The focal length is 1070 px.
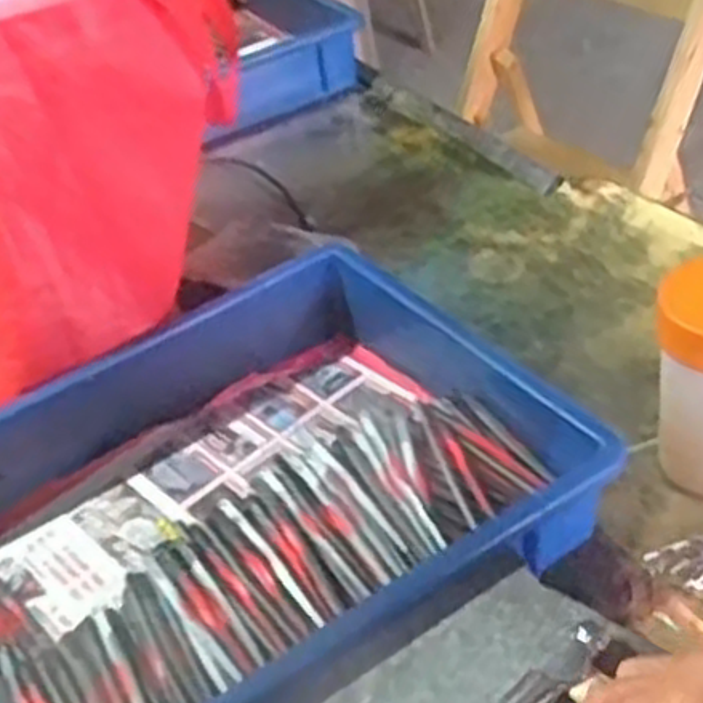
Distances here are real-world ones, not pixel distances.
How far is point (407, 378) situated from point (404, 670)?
26.9 centimetres

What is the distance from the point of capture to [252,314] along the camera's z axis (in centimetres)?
72.8

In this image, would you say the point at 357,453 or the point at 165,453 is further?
the point at 165,453

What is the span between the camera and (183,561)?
1.845 feet

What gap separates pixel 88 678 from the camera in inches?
21.19

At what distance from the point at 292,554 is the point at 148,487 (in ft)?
0.524

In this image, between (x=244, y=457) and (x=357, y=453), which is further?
(x=244, y=457)

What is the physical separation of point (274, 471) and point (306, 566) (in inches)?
2.45

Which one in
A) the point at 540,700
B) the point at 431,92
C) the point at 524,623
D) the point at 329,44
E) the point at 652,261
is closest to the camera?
the point at 540,700

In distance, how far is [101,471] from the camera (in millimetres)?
697

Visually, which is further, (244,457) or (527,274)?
(527,274)

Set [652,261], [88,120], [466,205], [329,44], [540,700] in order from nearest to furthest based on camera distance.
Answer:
[540,700] → [88,120] → [652,261] → [466,205] → [329,44]

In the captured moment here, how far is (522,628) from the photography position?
503 millimetres

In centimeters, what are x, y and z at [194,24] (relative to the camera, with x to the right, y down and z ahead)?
(-10.8, -22.6, 74.4)

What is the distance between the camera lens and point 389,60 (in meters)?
2.473

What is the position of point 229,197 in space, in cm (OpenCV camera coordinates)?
(-10.9, -13.8, 96.7)

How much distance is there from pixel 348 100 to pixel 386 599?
65.6 centimetres

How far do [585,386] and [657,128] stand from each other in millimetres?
676

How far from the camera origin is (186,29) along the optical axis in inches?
28.98

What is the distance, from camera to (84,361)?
2.250 ft

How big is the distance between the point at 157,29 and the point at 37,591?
372 millimetres

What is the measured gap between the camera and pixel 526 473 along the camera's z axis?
1.979ft

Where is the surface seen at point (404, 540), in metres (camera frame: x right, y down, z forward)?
(0.028, 0.101, 0.566)
